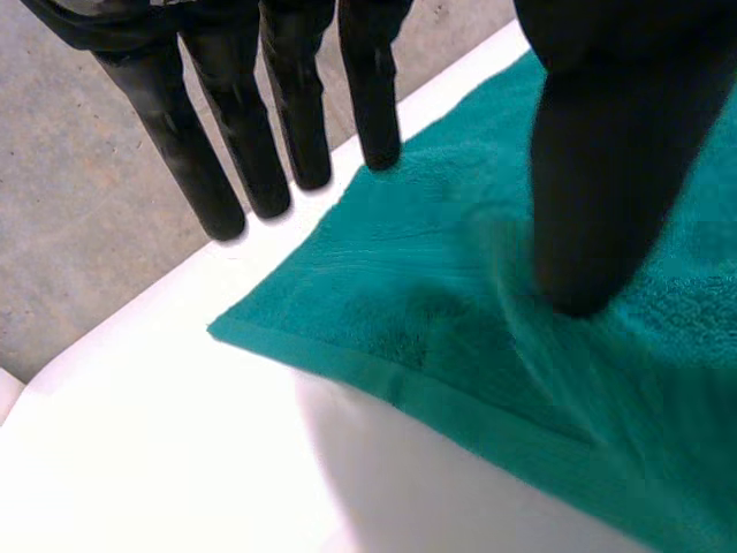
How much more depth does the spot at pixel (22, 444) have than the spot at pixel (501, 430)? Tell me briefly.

I'd say 24 centimeters.

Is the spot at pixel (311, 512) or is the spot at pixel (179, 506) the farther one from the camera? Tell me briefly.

I think the spot at pixel (179, 506).

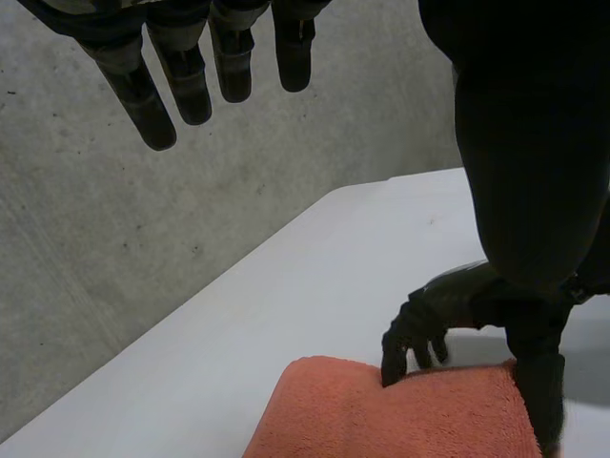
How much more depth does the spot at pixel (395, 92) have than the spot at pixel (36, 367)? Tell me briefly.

I'd say 72 centimeters.

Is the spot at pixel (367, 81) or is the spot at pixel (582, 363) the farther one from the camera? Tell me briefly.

I think the spot at pixel (367, 81).

